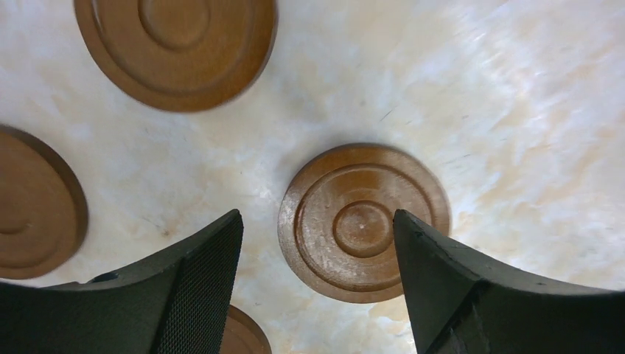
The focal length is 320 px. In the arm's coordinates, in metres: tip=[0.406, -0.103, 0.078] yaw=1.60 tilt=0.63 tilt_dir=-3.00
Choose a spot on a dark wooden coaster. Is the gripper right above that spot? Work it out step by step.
Dark wooden coaster: pixel (44, 215)
Where the gripper would land: (324, 189)
Error right in the image ≈ -0.189 m
Error up in the image ≈ -0.023 m
Image right, in the arm's axes = (cos(yaw), sin(yaw)) = (cos(1.60), sin(1.60)) = (-0.029, 1.000)
Image up, in the arm's axes = (-sin(yaw), cos(yaw)) = (-1.000, -0.029)
Move = error right × image right + error up × image up = -0.189 × (-0.029, 1.000) + (-0.023) × (-1.000, -0.029) = (0.028, -0.188) m
New position = tip + move = (0.406, -0.103) + (0.028, -0.188) = (0.434, -0.291) m
Distance to move = √(0.028² + (-0.188)²) = 0.190 m
Lined up (within 0.02 m)? 0.190 ≥ 0.02, so no
